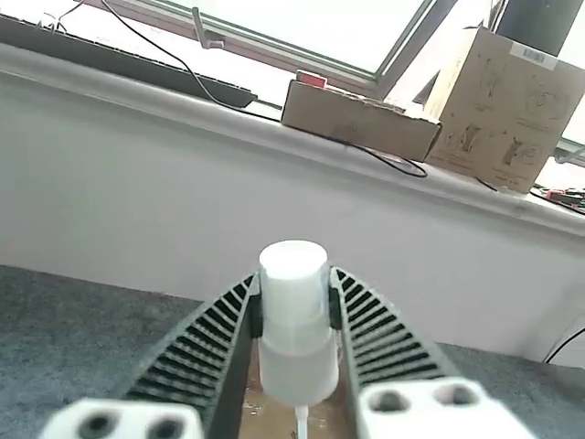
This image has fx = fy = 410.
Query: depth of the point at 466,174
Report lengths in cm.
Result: 55.6
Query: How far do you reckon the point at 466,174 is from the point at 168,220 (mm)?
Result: 394
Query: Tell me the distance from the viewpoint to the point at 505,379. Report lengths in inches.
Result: 23.9
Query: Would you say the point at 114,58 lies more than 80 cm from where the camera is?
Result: no
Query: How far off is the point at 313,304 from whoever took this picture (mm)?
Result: 129
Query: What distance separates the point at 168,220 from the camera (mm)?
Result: 512
